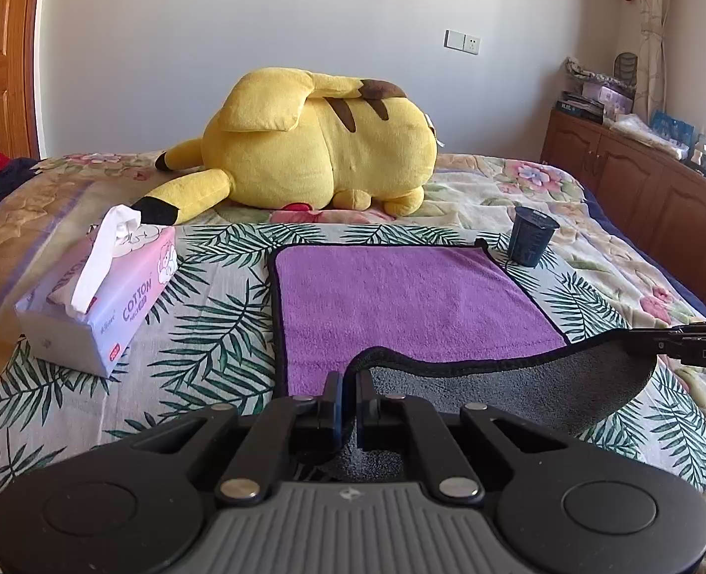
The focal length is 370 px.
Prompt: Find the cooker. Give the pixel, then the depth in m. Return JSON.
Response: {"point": null, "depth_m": null}

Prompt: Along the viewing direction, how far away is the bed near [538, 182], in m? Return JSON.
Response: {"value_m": 0.863}

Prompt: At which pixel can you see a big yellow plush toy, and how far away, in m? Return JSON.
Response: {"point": [318, 143], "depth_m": 0.517}

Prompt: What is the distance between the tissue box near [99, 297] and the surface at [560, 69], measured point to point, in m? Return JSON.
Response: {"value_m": 2.027}

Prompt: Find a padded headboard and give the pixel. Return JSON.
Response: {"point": null}

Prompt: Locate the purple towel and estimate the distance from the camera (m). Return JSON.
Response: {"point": [398, 292], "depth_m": 0.361}

